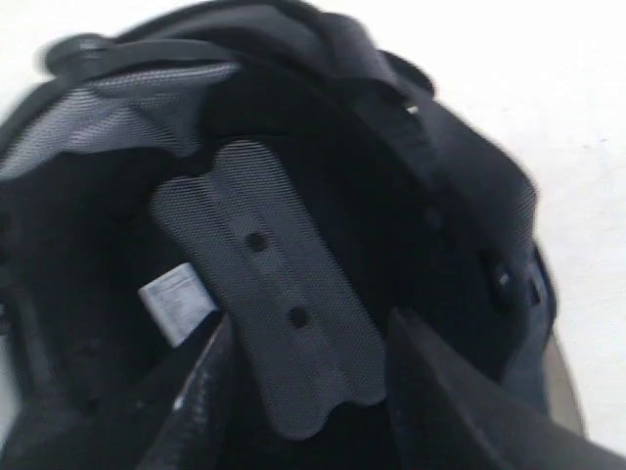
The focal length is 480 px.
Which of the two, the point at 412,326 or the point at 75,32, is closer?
the point at 412,326

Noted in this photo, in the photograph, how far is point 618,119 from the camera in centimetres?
31.6

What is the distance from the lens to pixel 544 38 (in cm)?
32.8

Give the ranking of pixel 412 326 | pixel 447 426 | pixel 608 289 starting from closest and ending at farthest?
pixel 447 426, pixel 412 326, pixel 608 289

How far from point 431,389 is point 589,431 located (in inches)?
10.52

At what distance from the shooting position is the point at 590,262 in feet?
0.995

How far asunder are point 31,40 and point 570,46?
37.4 cm

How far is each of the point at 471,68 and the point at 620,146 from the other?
4.22 inches

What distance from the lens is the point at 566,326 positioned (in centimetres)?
29.8

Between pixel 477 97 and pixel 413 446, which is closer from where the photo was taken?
pixel 413 446

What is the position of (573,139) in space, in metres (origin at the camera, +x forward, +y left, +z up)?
(0.316, -0.170, 0.050)

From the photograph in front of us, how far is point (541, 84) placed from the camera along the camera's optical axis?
32.3cm

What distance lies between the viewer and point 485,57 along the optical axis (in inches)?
12.92

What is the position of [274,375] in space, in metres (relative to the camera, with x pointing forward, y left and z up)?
(0.276, 0.021, -0.091)

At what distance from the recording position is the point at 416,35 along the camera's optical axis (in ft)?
1.093

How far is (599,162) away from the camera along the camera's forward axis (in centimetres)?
31.3

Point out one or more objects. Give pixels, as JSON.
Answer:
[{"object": "helmet", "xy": [411, 196]}]
